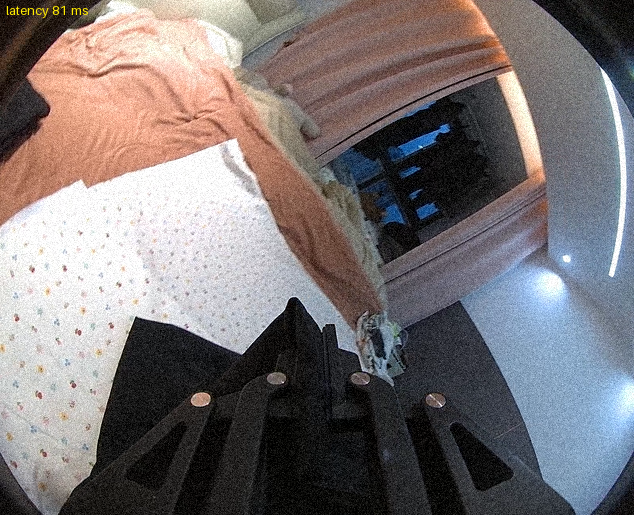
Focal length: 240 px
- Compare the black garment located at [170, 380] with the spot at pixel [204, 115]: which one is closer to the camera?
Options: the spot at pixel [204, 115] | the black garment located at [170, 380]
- the black garment located at [170, 380]
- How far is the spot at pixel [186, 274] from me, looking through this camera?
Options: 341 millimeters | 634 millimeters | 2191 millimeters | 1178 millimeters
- 341 millimeters
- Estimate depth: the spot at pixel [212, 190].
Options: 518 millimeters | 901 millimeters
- 518 millimeters
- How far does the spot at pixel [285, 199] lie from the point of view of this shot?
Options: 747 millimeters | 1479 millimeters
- 747 millimeters
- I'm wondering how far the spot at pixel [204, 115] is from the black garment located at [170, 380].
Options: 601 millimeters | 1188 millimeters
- 601 millimeters
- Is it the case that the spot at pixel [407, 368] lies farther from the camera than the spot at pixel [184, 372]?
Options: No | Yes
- Yes
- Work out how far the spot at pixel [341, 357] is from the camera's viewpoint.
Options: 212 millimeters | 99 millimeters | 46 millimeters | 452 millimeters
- 99 millimeters
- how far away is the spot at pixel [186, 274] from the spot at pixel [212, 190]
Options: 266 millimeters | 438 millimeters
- 266 millimeters
